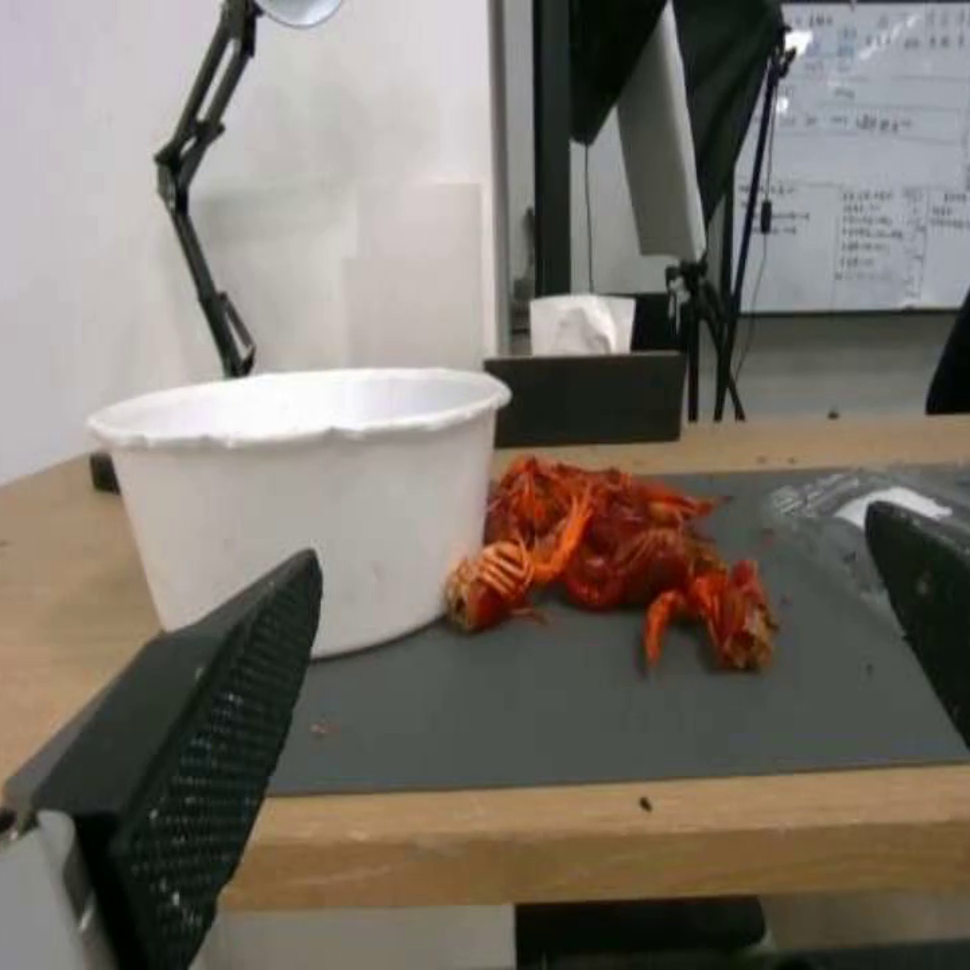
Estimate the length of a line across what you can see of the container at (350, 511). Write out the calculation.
True size: about 17.9 cm
Edge pixels: (130, 523), (484, 505)
Size in pixels = sqrt((484 - 130)^2 + (523 - 505)^2) = 354 px
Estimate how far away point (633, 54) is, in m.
1.289
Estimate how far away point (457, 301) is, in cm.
81.1
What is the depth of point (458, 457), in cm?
33.9
